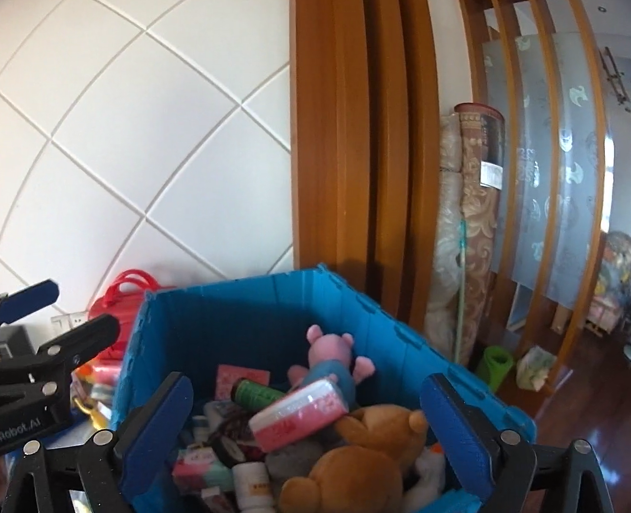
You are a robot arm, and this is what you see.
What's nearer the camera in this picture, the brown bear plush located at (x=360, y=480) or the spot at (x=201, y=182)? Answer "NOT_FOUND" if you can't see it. brown bear plush located at (x=360, y=480)
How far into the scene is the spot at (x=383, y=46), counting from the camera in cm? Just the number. 70.8
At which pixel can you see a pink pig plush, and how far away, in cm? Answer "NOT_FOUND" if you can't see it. (x=330, y=352), 49.7cm
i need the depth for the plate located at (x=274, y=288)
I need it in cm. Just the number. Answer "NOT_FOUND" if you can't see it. NOT_FOUND
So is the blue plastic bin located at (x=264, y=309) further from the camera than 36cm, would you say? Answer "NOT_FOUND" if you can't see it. yep
